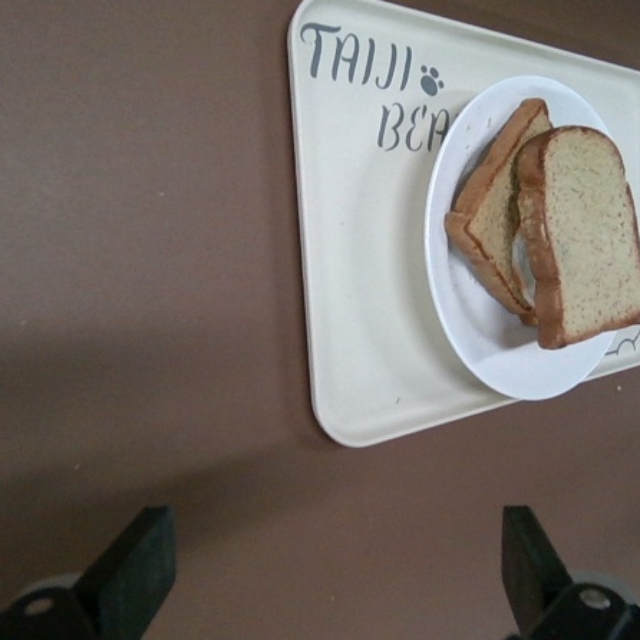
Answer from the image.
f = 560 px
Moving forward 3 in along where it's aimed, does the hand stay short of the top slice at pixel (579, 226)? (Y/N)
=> Y.
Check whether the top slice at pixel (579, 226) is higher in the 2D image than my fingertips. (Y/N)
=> Y.
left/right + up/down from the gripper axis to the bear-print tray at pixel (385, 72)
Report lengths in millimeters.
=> Right: 16 mm, then up: 192 mm.
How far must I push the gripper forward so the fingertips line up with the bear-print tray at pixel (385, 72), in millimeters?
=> Approximately 199 mm.
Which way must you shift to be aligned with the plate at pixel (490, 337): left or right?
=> Right.
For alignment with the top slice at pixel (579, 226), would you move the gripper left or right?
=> Right.
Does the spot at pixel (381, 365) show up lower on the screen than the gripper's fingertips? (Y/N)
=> N.
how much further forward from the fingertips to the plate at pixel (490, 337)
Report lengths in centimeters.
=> Approximately 24.1 cm.
